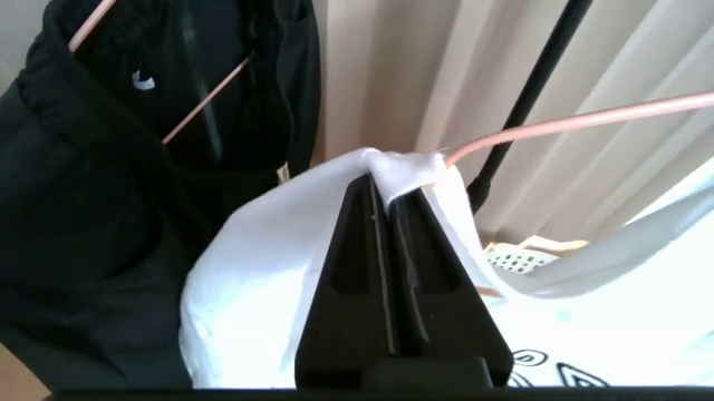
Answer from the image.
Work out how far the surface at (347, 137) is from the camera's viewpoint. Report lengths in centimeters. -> 79.2 centimeters
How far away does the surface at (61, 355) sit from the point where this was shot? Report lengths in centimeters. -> 27.9 centimeters
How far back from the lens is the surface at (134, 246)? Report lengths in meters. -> 0.296 meters
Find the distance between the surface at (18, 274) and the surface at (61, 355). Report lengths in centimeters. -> 8.8 centimeters
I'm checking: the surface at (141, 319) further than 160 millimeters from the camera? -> yes
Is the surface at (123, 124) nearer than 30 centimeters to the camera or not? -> yes
